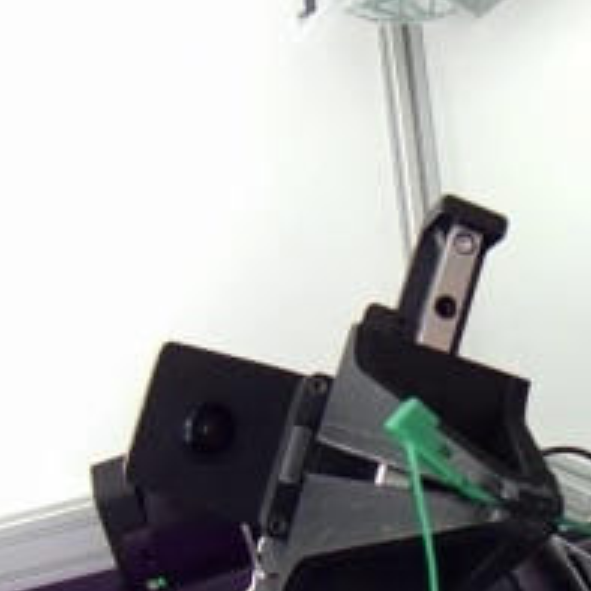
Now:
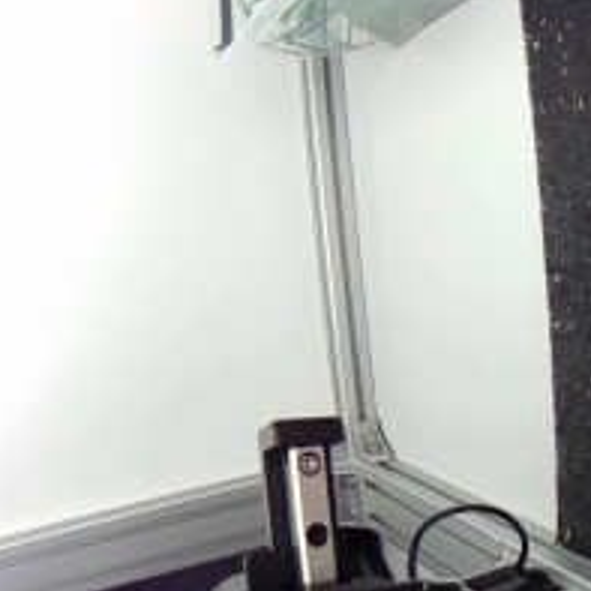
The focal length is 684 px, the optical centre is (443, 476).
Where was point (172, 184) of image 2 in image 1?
[255, 150]
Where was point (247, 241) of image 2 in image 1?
[330, 207]
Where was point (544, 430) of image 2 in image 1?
out of view
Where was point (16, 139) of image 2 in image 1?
[97, 106]
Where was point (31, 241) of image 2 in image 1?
[113, 205]
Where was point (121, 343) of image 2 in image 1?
[204, 306]
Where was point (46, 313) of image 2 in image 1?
[128, 275]
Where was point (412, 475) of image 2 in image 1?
hidden
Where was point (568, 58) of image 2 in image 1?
out of view
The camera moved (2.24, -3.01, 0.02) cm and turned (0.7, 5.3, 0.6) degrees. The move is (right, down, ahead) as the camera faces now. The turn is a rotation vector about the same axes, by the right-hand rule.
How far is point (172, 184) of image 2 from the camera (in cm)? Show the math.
In image 1: (255, 150)
Lens distortion: too large to triangulate
Depth by eye ≈ 65.5 cm
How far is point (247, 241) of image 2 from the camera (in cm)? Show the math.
In image 1: (330, 207)
Lens distortion: too large to triangulate
Depth by eye ≈ 71.3 cm
